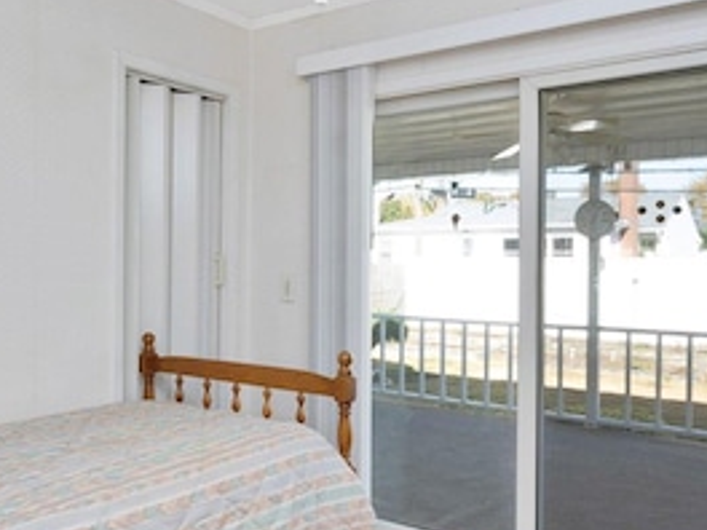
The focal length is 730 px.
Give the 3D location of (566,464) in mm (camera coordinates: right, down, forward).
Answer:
(794, 748, 2874)

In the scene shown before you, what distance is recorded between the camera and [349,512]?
2.43 m

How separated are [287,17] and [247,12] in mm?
189

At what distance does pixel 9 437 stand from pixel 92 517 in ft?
2.55

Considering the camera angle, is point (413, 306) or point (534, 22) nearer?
point (534, 22)

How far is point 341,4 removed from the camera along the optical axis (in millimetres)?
3214

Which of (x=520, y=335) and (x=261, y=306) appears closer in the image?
(x=520, y=335)

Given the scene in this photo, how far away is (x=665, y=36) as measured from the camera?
97.8 inches

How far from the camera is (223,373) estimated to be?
2.85 metres

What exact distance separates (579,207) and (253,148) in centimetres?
155

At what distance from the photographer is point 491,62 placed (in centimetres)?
286

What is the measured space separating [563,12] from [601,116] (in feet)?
1.32

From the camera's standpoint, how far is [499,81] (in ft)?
9.63

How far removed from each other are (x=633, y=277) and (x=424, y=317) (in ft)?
2.98

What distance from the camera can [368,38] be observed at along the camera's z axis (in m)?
3.16

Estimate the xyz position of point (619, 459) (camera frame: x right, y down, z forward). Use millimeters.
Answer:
(988, 721, 2863)

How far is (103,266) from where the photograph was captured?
9.19 ft

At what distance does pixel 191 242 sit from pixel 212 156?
42 centimetres

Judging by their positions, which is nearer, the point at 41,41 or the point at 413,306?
the point at 41,41

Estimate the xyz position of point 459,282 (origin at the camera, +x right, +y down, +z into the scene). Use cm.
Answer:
(44, 7, 315)

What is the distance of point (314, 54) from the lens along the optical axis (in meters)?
3.25
